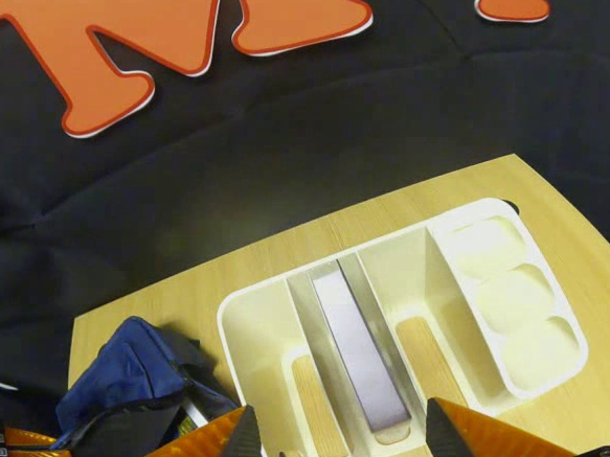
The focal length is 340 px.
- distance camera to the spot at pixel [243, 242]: 60 centimetres
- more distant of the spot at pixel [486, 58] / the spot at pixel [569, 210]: the spot at pixel [569, 210]
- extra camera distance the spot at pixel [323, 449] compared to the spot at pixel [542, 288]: 8 centimetres
